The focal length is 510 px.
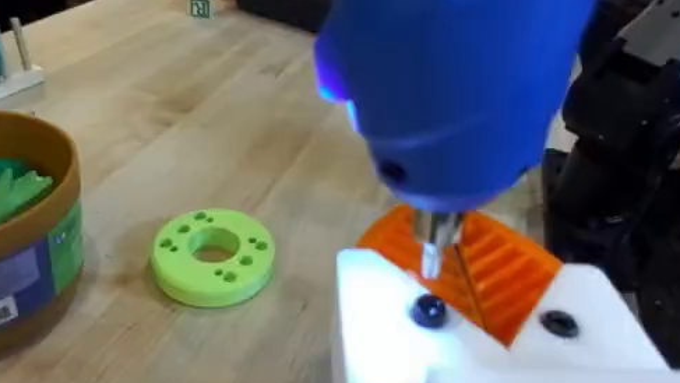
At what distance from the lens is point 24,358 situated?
0.973 feet

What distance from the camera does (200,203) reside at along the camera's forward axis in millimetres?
436

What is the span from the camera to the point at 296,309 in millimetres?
358

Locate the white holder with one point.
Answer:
(390, 337)

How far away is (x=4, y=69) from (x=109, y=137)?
14.2 centimetres

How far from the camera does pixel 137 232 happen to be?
396 mm

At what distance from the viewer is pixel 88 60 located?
2.052 feet

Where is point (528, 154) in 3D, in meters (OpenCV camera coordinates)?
(0.036, -0.007, 0.099)

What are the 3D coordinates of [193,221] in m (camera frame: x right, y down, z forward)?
(-0.113, 0.023, 0.386)

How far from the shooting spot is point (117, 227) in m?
0.398

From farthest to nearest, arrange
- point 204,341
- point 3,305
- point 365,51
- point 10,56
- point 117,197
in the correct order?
1. point 10,56
2. point 117,197
3. point 204,341
4. point 3,305
5. point 365,51

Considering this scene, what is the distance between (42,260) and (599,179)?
428mm

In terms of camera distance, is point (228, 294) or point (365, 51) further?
point (228, 294)

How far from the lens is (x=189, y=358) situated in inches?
12.38

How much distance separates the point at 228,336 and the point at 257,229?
0.088m

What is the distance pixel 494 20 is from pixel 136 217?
385 millimetres

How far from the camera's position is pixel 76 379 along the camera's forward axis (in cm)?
29.2

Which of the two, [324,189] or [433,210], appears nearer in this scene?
[433,210]

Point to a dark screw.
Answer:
(427,311)
